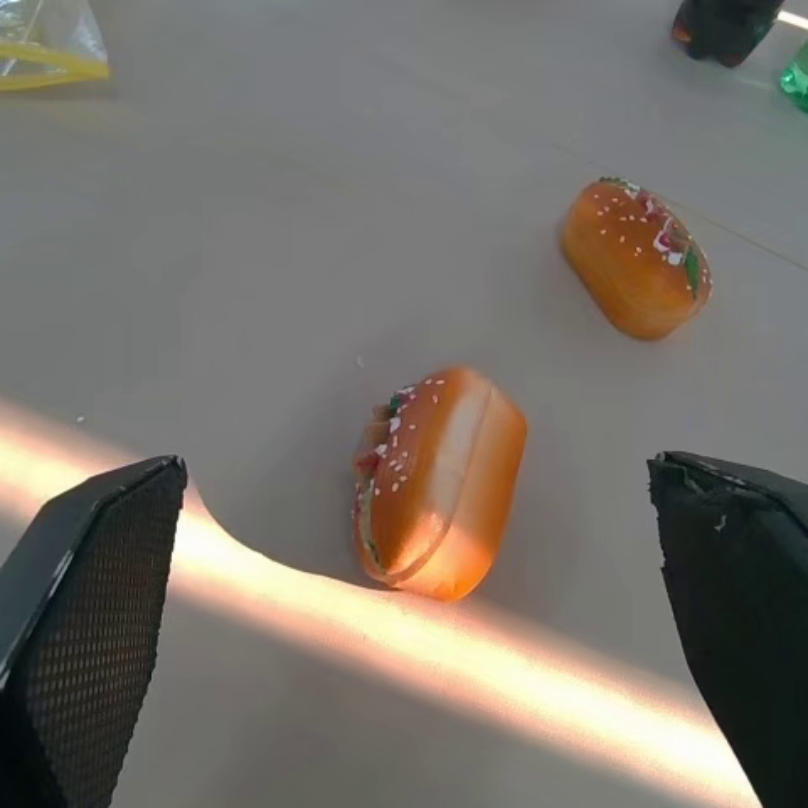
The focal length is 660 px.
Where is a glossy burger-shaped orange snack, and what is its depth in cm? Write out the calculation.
Pixel: (440, 450)
Edges: (406, 590), (462, 367)
Size in pixels = √((462 − 406)² + (590 − 367)²) = 230 px
True size ≈ 7.2 cm
Depth = focal length × true size / size in pixels = 660 × 7.2 / 230 = 20.7 cm
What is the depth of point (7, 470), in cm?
19.5
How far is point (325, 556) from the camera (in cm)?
20.1
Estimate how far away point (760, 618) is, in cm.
7.1
